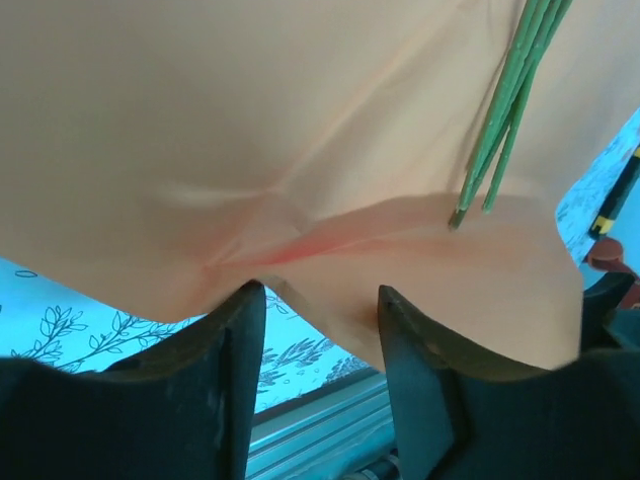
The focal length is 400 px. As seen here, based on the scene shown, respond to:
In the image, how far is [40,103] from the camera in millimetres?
95

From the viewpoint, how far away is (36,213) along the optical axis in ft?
0.349

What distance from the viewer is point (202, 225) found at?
0.142 m

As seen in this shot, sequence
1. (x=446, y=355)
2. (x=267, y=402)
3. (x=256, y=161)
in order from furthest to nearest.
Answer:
(x=267, y=402) > (x=256, y=161) > (x=446, y=355)

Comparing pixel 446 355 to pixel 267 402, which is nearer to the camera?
pixel 446 355

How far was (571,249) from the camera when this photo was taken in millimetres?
557

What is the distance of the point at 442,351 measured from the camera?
0.081 m

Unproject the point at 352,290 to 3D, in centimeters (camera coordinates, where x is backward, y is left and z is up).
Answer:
(-17.8, -1.5, -2.2)

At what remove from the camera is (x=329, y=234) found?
0.186 m

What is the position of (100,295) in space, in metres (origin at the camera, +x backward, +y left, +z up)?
(-0.131, 0.073, -0.018)

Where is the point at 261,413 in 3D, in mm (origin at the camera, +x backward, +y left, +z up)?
(-241, 36, -106)

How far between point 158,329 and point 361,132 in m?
0.115

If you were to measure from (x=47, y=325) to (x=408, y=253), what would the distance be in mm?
167

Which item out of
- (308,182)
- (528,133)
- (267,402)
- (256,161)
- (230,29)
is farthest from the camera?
(528,133)

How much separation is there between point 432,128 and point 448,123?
12 millimetres

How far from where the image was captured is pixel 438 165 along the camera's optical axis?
217 mm

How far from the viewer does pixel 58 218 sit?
0.111 meters

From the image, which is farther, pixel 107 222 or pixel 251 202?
pixel 251 202

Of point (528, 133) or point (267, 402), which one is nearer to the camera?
point (267, 402)

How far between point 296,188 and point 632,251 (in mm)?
730

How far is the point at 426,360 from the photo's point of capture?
7.7 centimetres

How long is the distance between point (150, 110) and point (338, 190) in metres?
0.088

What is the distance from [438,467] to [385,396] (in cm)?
31.5
